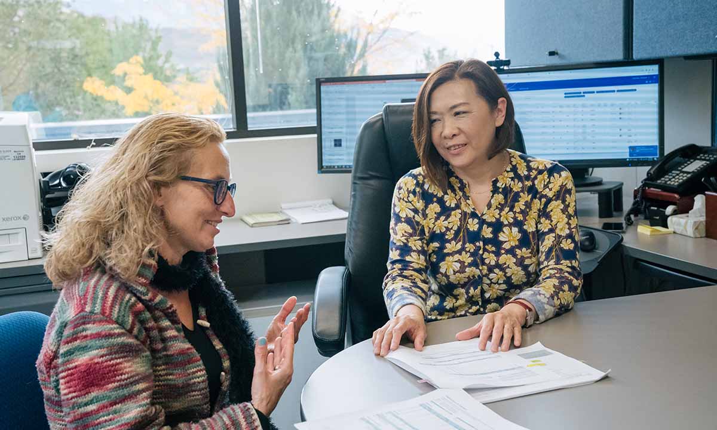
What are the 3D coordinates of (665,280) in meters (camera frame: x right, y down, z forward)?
(0.98, 0.21, 2.18)

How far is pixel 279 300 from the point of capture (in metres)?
2.30

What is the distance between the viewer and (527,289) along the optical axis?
4.80 feet

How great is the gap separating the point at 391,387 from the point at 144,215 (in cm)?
49

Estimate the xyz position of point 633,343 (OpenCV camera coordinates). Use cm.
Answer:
(50, 23, 124)

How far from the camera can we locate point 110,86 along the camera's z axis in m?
2.72

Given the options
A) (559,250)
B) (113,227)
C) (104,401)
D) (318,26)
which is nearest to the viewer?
(104,401)

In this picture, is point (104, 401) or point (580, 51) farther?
point (580, 51)

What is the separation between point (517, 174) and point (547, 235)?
18 centimetres

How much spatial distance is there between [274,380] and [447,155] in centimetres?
77

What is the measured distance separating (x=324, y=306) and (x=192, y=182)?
20.5 inches

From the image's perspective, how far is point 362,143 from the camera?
6.18 feet

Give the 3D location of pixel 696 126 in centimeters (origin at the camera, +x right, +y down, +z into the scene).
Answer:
(121, -31, 242)

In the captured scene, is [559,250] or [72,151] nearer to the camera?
[559,250]

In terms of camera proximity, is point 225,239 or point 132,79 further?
point 132,79

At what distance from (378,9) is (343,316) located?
1907 millimetres

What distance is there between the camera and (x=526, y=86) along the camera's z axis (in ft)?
8.00

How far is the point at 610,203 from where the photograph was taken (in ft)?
7.80

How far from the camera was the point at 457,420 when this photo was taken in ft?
3.18

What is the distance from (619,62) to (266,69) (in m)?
1.41

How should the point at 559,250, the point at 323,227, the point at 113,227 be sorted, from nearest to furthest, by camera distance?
the point at 113,227 → the point at 559,250 → the point at 323,227

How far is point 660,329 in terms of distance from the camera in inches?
51.3

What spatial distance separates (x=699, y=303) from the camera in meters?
1.44
